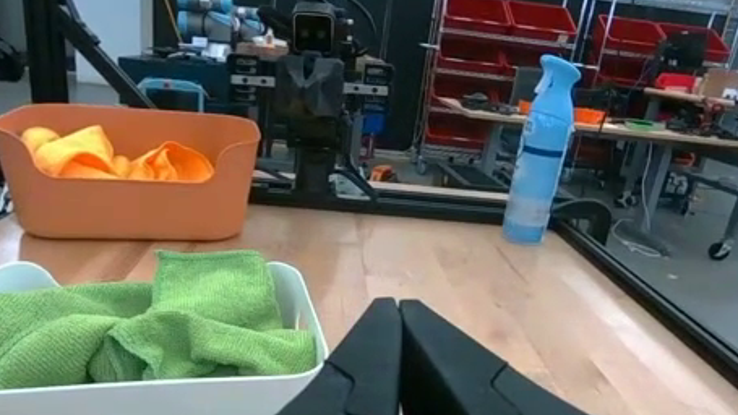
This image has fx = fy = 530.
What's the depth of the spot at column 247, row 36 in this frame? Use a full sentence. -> The distance between the lens and the spot at column 247, row 36 is 283.5 centimetres.
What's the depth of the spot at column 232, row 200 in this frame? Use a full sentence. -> The distance between the lens and the spot at column 232, row 200 is 57.8 centimetres.
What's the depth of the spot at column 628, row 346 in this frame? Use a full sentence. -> The distance between the lens and the spot at column 628, row 346 is 47.8 centimetres.
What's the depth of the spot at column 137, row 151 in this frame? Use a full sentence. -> The distance between the lens and the spot at column 137, row 151 is 67.1 centimetres.
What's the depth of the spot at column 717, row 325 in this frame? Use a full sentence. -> The distance between the lens and the spot at column 717, row 325 is 240.7 centimetres.
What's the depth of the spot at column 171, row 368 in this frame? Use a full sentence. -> The distance between the lens and the spot at column 171, row 368 is 24.9 centimetres.
